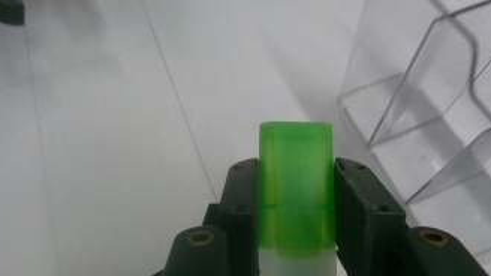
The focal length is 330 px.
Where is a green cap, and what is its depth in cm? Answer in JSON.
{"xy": [295, 143], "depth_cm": 9.2}
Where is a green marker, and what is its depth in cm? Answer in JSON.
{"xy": [297, 255], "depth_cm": 8.0}
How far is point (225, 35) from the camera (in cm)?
24.9
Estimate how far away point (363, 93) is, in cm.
20.1
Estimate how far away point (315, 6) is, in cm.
26.1
